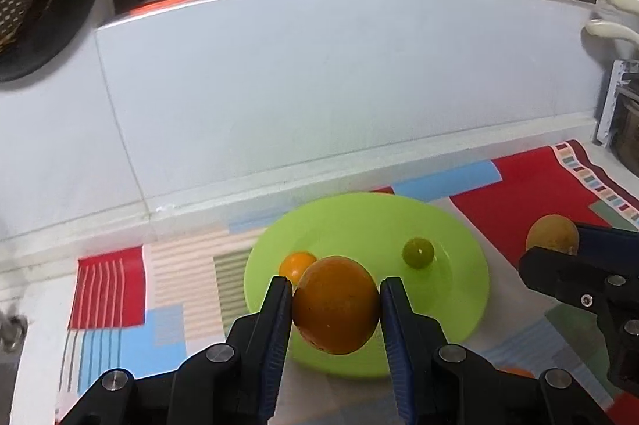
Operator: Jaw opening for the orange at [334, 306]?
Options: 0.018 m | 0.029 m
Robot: 0.029 m
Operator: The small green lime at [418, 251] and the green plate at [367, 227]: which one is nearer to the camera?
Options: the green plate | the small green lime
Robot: the small green lime
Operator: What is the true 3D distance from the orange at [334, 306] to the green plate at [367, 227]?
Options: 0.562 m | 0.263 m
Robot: 0.263 m
